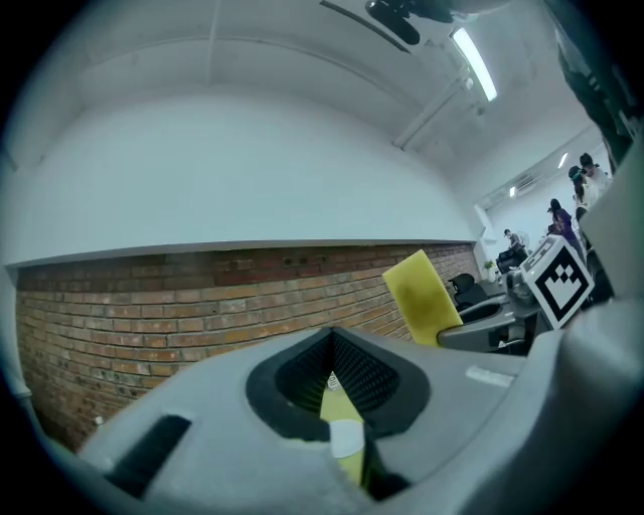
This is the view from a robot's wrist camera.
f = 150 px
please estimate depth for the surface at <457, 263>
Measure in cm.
155.6 cm
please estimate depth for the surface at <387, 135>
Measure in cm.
162.2 cm
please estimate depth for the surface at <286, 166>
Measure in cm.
72.1 cm
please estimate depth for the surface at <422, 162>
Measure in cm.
186.1 cm
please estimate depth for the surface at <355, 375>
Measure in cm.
8.1 cm
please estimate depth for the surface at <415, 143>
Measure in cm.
187.4 cm
